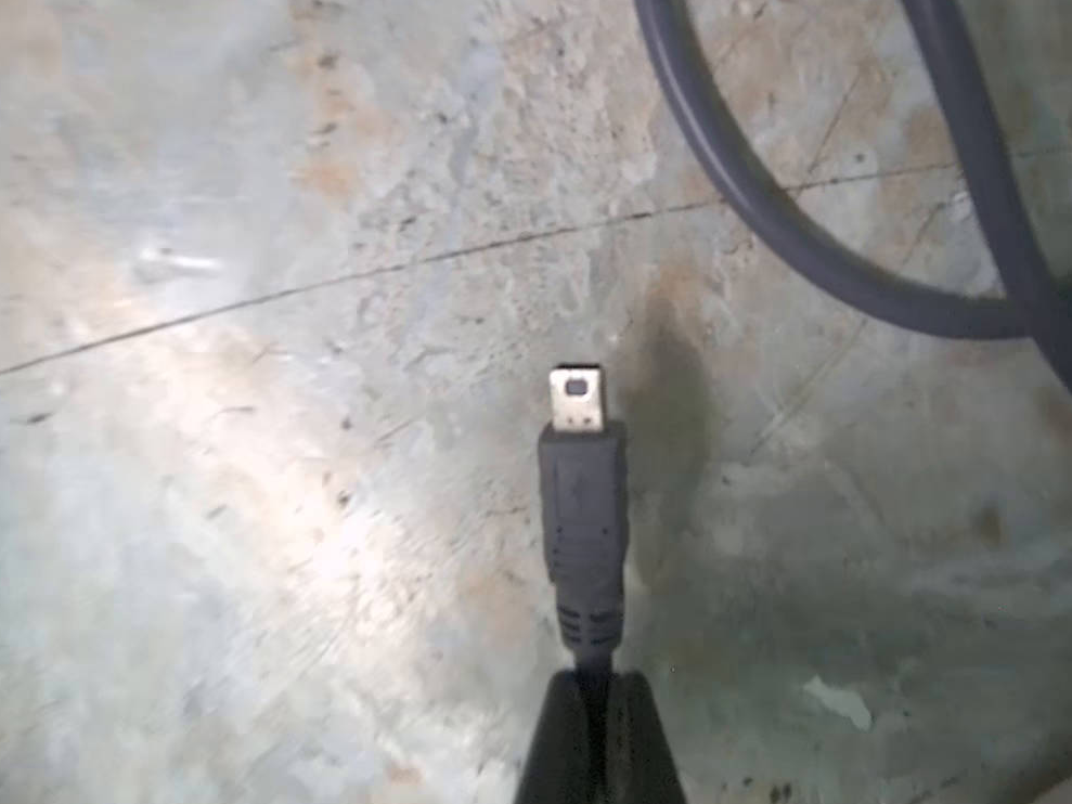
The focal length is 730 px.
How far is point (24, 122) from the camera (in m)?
0.100
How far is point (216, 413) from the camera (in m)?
0.104
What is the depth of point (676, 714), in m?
0.110
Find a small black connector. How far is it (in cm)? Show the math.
Pixel: (582, 441)
Edges: (576, 366), (594, 669)
Size in the image = sqrt((594 - 576)^2 + (669 - 366)^2) = 304 px
Physical size ≈ 3.6 cm
Distance from the camera = focal length * physical size / size in the image = 730 * 3.6 / 304 = 8.6 cm
